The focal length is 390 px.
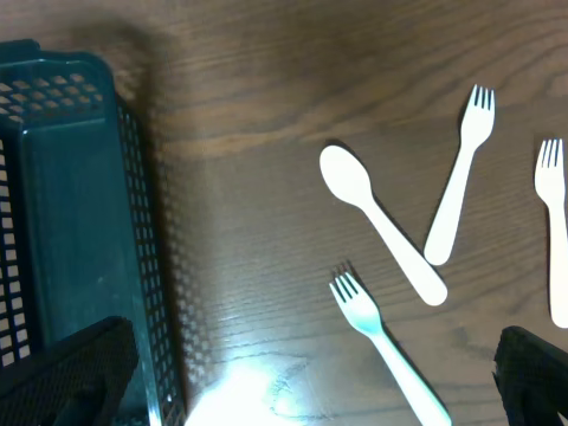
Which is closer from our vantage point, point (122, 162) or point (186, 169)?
point (122, 162)

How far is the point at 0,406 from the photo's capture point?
0.06m

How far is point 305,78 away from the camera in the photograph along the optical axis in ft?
1.07

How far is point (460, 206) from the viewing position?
0.32 m

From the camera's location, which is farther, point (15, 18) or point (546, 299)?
point (15, 18)

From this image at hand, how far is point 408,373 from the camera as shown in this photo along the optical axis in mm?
311

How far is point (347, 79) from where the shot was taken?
0.33 metres

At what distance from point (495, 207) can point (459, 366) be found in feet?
0.45

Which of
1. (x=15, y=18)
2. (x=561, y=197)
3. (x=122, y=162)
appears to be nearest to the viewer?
(x=122, y=162)

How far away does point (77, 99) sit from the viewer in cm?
29.0

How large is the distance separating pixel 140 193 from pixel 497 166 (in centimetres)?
29.2

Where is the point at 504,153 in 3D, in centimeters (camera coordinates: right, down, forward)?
(19.2, -5.2, 31.8)

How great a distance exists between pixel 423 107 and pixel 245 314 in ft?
0.76

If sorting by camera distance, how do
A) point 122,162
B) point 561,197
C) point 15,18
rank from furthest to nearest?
point 15,18
point 561,197
point 122,162

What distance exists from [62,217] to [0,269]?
5.6 cm

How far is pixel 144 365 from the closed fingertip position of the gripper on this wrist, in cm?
18.4

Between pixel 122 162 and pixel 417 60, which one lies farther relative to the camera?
pixel 417 60

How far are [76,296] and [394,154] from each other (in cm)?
28.8

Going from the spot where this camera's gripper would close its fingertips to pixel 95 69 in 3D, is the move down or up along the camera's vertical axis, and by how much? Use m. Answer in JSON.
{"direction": "up", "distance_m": 0.121}

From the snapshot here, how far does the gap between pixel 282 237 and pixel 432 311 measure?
0.464 ft

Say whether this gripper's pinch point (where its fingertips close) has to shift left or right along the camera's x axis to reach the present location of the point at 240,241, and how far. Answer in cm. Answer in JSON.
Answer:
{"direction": "left", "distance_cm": 4.2}

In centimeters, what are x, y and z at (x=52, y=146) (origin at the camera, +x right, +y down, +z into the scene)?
(-19.0, -5.5, 32.8)

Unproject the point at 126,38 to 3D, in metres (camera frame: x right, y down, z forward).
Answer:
(-0.133, -0.148, 0.333)

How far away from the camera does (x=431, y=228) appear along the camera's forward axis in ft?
1.04

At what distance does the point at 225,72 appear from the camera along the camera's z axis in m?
0.33

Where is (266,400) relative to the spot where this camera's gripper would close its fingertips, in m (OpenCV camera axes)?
(-0.021, 0.120, 0.223)

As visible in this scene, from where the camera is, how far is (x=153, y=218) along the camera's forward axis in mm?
320
